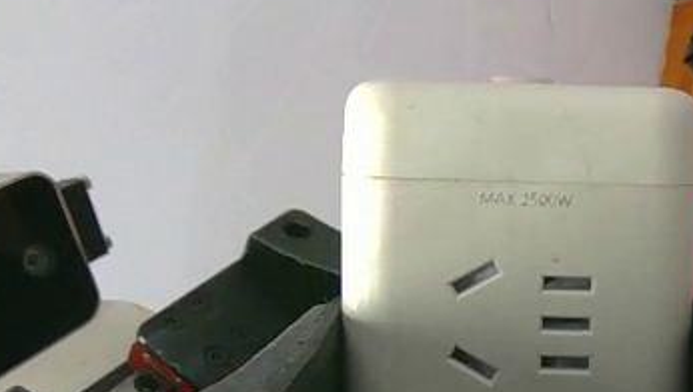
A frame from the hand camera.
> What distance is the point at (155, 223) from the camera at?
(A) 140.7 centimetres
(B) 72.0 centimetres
B
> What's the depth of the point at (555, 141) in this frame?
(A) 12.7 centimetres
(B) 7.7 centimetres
A
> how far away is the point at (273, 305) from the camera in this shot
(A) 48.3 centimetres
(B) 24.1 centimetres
B
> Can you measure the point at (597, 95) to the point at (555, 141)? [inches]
0.4 inches
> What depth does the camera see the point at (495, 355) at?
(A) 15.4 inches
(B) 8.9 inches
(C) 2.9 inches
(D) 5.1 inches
D
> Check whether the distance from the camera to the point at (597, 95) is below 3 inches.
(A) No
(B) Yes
A
